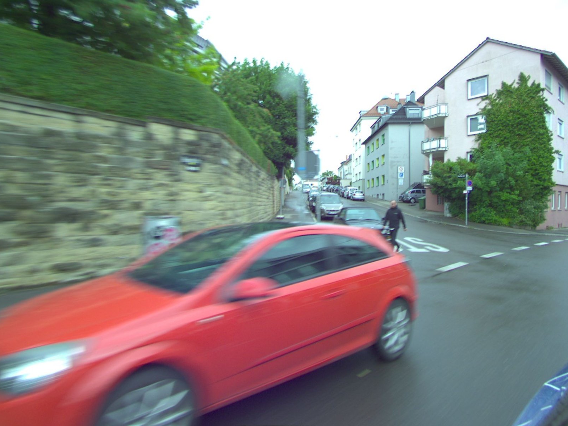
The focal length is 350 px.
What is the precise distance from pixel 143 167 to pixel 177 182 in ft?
2.48

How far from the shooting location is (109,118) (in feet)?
21.2

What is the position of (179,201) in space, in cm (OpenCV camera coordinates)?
(-218, -23, 730)

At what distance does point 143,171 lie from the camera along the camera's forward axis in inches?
267

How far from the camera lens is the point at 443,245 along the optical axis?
41.9 ft

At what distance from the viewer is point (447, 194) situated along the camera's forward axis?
28522 millimetres

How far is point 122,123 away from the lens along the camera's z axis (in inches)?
260

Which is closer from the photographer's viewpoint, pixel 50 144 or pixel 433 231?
pixel 50 144

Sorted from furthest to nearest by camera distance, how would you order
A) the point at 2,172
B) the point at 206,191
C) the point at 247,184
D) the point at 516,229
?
the point at 516,229, the point at 247,184, the point at 206,191, the point at 2,172

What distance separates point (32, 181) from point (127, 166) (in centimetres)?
153

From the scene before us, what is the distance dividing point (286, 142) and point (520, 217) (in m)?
20.5

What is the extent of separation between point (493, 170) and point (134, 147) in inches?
973

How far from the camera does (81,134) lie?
6.11 metres

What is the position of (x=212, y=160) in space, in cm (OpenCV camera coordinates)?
(-160, -113, 781)

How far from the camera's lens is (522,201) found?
25.1 m

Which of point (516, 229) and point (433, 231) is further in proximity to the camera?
point (516, 229)

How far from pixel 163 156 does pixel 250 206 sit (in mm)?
5596

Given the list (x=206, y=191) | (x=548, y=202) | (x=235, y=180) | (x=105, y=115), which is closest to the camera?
(x=105, y=115)

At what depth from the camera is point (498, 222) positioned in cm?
2508

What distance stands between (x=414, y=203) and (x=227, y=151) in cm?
3625

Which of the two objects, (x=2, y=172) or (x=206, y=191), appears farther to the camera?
(x=206, y=191)

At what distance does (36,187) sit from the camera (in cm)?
559

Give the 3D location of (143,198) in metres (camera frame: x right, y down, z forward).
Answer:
(-2.75, -0.28, 6.78)
